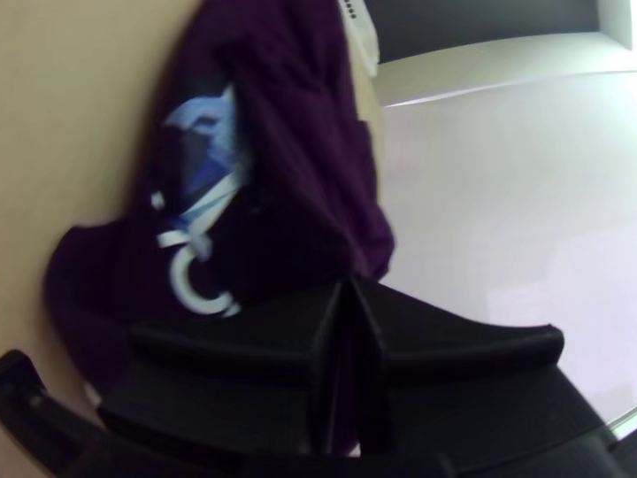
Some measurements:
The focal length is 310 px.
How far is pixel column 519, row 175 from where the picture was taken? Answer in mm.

Approx. 594 millimeters

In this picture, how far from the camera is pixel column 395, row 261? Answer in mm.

Approx. 617 millimeters

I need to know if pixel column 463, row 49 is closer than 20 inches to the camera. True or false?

False

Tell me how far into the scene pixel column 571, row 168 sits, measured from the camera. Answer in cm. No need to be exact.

Approx. 53 centimeters

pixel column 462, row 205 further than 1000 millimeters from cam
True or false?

False

